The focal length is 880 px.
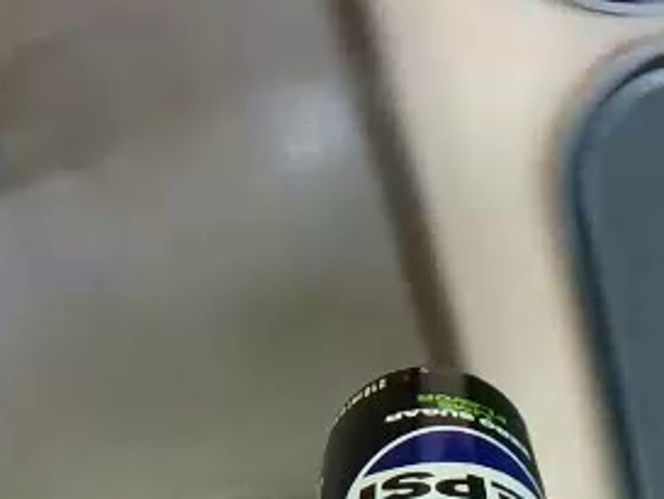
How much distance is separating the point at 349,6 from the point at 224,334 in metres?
0.144

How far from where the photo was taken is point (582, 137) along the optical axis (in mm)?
340

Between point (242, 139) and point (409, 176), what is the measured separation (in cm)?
6.8

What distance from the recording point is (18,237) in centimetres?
36.9

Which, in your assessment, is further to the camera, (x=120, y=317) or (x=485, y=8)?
(x=120, y=317)

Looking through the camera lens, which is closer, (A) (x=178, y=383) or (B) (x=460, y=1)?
(B) (x=460, y=1)

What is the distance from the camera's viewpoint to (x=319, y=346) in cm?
36.7

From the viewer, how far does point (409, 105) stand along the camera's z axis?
34.6 cm

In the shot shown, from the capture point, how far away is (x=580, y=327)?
35.7 cm

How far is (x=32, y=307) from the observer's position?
375 millimetres

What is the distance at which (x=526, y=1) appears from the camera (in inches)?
13.10

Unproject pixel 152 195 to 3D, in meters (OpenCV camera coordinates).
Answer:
(-0.074, -0.023, 0.360)

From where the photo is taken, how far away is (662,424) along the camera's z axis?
1.186 ft

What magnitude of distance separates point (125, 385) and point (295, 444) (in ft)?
0.261

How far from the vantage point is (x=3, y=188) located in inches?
14.36

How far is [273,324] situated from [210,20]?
0.127 m

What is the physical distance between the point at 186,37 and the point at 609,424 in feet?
0.788

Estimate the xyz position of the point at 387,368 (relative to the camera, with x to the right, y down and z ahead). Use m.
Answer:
(0.023, 0.050, 0.366)

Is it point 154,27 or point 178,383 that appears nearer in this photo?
point 154,27

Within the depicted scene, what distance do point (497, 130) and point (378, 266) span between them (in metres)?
0.073

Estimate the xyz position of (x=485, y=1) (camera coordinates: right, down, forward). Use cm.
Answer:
(5.9, -9.8, 33.4)
